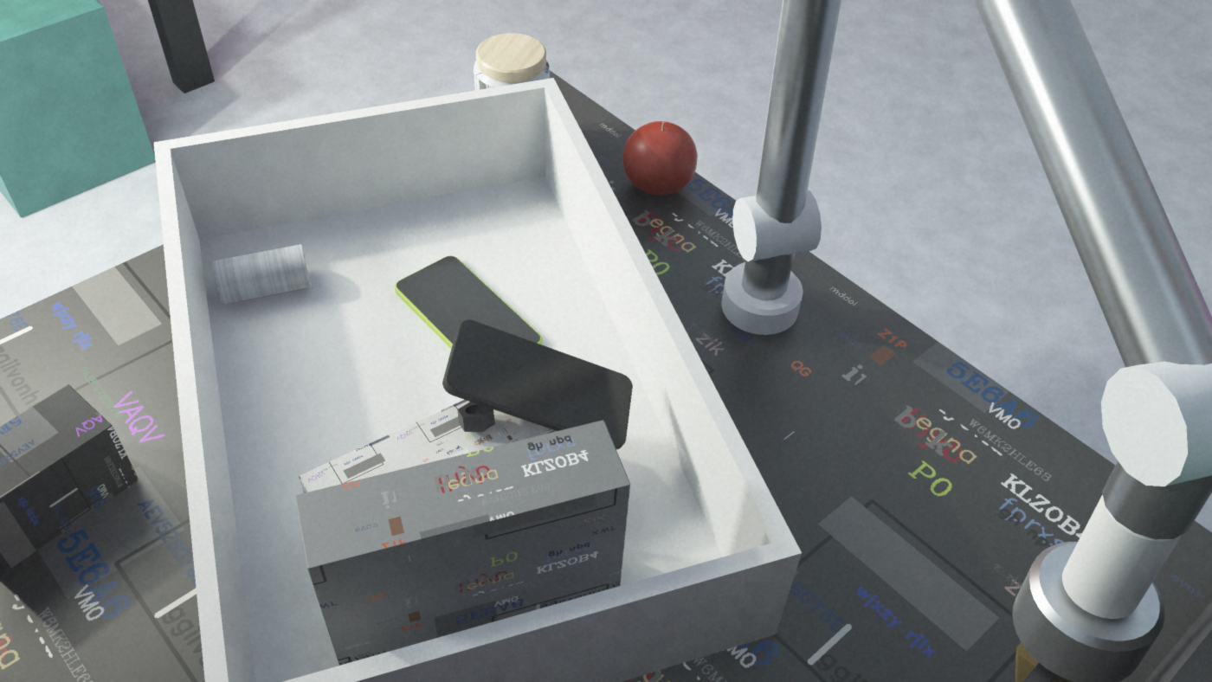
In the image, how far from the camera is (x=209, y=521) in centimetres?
75.6

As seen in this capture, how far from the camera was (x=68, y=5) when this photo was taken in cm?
193.3

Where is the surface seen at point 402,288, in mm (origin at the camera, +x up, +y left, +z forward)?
(52, 201, 1070)

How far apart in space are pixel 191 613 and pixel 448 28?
1.98m

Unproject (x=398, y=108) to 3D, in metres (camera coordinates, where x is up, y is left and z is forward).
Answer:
(0.234, 0.209, 1.089)

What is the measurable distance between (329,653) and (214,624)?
13.3 centimetres

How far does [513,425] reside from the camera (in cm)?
87.7

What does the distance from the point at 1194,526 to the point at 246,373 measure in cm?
84.9

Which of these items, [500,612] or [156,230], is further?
[156,230]

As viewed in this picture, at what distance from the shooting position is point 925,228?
214.9 cm

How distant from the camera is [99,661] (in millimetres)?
810

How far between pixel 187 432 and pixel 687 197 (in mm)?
604

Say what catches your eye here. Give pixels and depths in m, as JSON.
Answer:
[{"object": "cylinder", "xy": [261, 273], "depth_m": 1.038}, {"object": "phone", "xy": [457, 300], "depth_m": 1.062}]

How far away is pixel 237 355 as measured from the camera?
1.01 m

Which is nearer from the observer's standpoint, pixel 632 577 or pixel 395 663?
pixel 395 663

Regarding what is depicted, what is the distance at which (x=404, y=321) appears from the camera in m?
1.05

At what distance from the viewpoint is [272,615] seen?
32.95 inches

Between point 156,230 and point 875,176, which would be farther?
point 875,176
